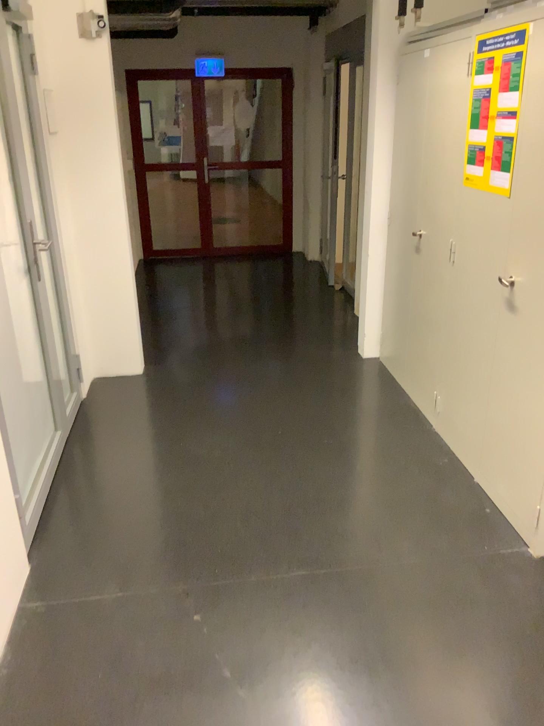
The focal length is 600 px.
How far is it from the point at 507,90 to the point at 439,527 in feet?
5.60

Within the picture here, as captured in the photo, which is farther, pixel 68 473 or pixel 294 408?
pixel 294 408

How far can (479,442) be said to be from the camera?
8.79 feet

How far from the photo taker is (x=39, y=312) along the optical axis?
2.92 m

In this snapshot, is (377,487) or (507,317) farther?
(377,487)

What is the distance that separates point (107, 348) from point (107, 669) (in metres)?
2.32

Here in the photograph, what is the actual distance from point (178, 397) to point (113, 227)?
111 centimetres

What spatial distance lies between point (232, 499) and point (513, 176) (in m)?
1.73

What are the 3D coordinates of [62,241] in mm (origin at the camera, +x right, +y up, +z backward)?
(-1153, 630, -3340)

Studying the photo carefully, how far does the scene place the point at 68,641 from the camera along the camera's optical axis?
196cm

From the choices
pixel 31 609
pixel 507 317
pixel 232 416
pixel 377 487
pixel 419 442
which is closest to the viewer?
pixel 31 609

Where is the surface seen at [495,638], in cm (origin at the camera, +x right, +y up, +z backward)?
(72, -91, -194)

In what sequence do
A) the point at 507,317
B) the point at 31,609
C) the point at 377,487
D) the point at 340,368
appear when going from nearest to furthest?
the point at 31,609 < the point at 507,317 < the point at 377,487 < the point at 340,368

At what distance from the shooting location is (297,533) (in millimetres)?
2447

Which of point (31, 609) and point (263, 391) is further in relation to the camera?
point (263, 391)

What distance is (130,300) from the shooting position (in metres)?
3.90

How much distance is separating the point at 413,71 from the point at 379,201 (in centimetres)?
74

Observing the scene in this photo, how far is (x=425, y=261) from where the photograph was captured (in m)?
3.20

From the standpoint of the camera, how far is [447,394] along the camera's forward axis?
3043mm

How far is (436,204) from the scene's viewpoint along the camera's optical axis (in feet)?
9.80

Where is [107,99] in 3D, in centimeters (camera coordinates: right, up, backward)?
(-91, 143, -337)

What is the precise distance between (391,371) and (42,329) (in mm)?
2090

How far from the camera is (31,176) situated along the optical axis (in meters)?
2.77
